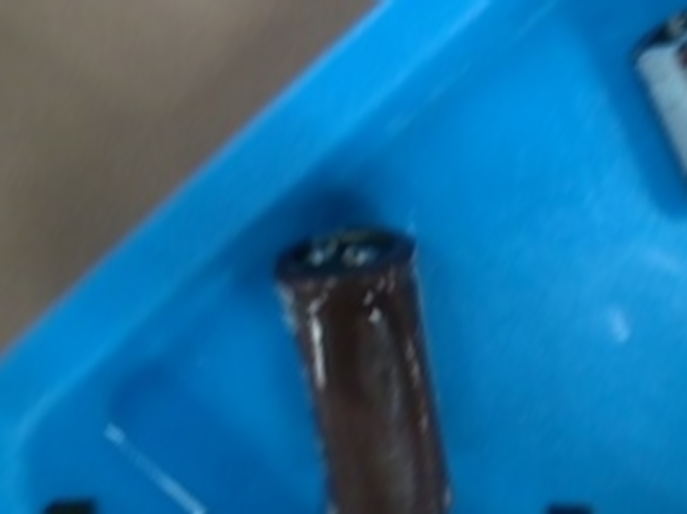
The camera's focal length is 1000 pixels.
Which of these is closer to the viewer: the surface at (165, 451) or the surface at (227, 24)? surface at (227, 24)
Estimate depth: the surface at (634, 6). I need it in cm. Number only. 19.9
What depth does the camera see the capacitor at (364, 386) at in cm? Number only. 20.0
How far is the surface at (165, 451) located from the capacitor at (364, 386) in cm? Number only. 6.4
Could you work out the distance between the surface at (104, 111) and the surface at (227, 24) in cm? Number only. 3.3
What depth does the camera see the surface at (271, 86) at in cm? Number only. 21.0
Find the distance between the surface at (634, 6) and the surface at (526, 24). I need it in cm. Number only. 2.2
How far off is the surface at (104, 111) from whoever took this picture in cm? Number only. 21.4
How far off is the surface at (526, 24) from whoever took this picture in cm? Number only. 20.0
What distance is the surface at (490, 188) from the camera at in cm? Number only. 21.4
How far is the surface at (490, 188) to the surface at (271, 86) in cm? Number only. 5.2
